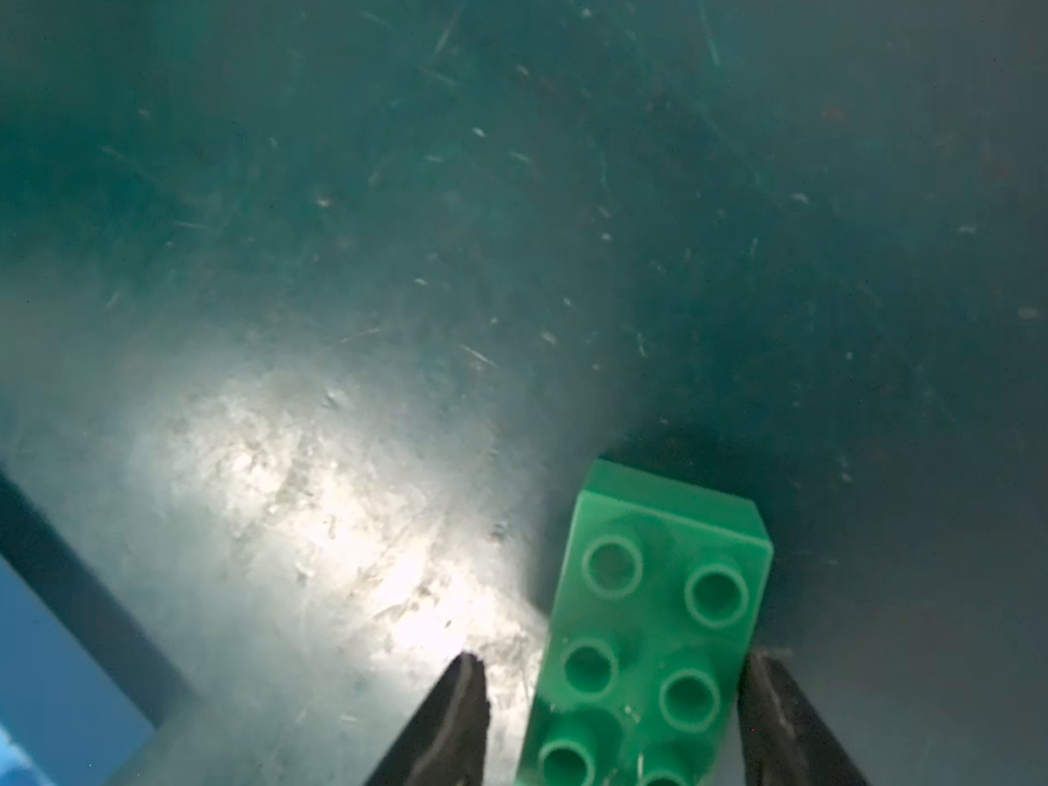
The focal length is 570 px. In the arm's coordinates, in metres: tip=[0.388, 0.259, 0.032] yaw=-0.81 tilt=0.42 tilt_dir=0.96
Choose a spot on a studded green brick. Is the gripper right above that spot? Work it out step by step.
Studded green brick: pixel (670, 571)
Spot straight below the gripper: (593, 693)
Offset right in the image: about 0.011 m
Offset up in the image: about 0.022 m
Image right, in the arm's axes = (cos(yaw), sin(yaw)) = (cos(-0.81), sin(-0.81)) = (0.689, -0.724)
Image up, in the arm's axes = (-sin(yaw), cos(yaw)) = (0.724, 0.689)
Move = offset right * image right + offset up * image up = 0.011 * (0.689, -0.724) + 0.022 * (0.724, 0.689) = (0.024, 0.007) m
Goal = tip + move = (0.388, 0.259) + (0.024, 0.007) = (0.412, 0.266) m
Length of the move = sqrt(0.024^2 + 0.007^2) = 0.025 m
Lined up (within 0.02 m)? 0.025 >= 0.02, so no
